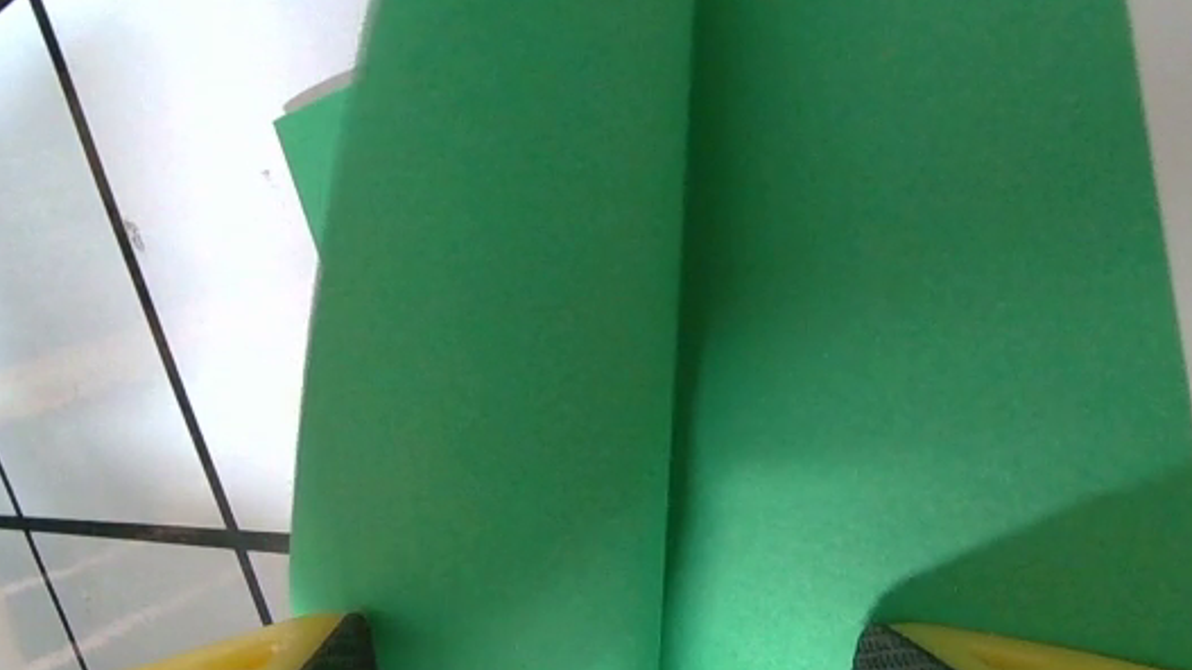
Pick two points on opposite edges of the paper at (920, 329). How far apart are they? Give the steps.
Actual size ~ 4.3 cm
Endpoints: (682, 366), (1170, 292)
Apparent size = sqrt((1170 - 682)**2 + (366 - 292)**2) = 494 px
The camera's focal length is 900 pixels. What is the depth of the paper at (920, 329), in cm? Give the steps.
Distance = focal length * actual size / apparent size = 900 * 4.3 / 494 = 7.8 cm
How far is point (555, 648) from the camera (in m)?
0.091
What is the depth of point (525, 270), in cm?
8.0
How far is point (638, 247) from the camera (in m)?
0.082
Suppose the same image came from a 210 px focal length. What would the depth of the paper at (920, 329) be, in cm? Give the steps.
Distance = focal length * actual size / apparent size = 210 * 4.3 / 494 = 1.8 cm
